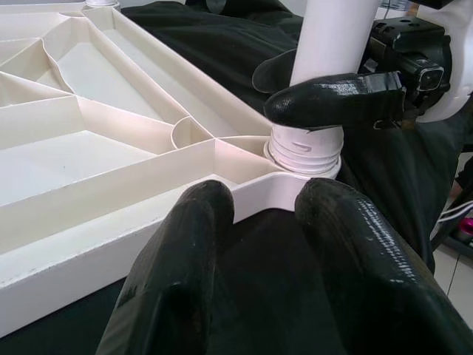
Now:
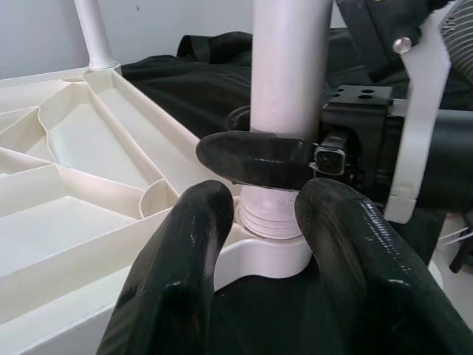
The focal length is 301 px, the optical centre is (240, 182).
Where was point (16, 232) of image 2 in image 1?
[38, 160]
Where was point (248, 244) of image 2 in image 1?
[277, 177]
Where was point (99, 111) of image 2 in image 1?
[103, 49]
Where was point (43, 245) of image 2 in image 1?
[68, 173]
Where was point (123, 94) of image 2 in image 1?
[126, 34]
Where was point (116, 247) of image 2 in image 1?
[149, 174]
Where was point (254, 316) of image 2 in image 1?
[281, 242]
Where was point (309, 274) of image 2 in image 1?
hidden
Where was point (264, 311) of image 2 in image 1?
[290, 238]
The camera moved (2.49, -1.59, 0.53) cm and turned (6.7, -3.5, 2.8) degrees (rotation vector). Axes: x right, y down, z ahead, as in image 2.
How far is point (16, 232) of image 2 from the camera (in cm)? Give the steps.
Same point in image 1: (38, 160)
Lens distortion: small
Corrected for the turn = (38, 160) rotated by (-6.7, 3.5, -2.8) degrees = (64, 204)
Disparity in x = 64 - 16 = 48 px
Pixels from centre = 64 - 240 = -176 px
Depth = (focal length · move right - pixels from centre · move ahead) / disparity = (301 · 2.49 - (-176) · 0.53) / 48 = (749.49 - (-93.28)) / 48 = 842.77 / 48 = 17.6 cm
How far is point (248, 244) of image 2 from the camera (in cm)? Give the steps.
Same point in image 1: (277, 177)
Lens distortion: small
Corrected for the turn = (277, 177) rotated by (-6.7, 3.5, -2.8) degrees = (297, 210)
Disparity in x = 297 - 248 = 49 px
Pixels from centre = 297 - 240 = 57 px
Depth = (focal length · move right - pixels from centre · move ahead) / disparity = (301 · 2.49 - 57 · 0.53) / 49 = (749.49 - 30.21) / 49 = 719.28 / 49 = 14.7 cm
